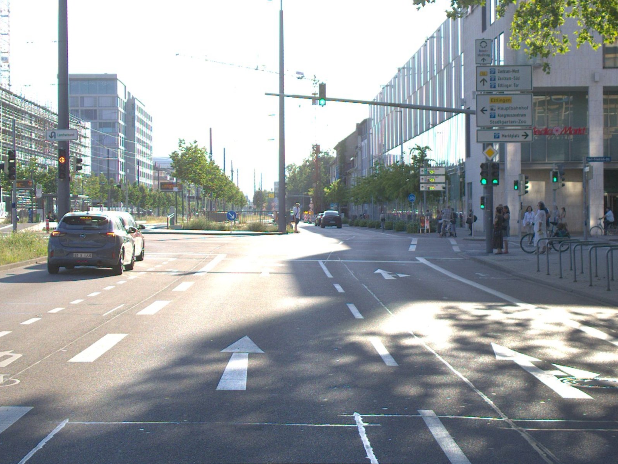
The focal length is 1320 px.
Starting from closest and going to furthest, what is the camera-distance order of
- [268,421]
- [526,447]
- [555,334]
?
[526,447] → [268,421] → [555,334]

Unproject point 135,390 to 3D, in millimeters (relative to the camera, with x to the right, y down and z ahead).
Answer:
(-1489, 1351, 11359)

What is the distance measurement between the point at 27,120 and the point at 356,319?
31.0 meters

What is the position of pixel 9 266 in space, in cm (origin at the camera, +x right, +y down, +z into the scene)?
(-711, 83, 3136)

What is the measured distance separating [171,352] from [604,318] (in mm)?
8983

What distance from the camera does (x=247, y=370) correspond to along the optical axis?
1285cm

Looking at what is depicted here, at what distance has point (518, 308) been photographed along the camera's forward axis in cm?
2274

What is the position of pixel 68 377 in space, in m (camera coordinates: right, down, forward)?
(-2.20, 1.33, 12.12)

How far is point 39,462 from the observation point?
27.3ft

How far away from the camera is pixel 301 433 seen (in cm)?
932

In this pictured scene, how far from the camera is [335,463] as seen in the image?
8332mm

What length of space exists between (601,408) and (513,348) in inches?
196

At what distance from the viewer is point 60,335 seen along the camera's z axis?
52.7 ft

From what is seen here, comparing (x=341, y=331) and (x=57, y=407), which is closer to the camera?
(x=57, y=407)

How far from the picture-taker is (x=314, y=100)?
4789 centimetres

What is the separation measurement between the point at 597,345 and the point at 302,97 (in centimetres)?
3210

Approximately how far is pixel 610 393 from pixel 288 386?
2.91 meters

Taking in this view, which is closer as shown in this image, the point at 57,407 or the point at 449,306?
the point at 57,407

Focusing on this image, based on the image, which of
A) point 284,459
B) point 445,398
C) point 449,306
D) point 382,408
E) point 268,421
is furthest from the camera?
point 449,306

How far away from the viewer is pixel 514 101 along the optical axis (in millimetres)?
47746

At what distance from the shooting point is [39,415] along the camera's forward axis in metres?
9.99

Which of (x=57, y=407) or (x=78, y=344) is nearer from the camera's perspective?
(x=57, y=407)

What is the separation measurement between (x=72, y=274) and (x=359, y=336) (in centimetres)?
1494
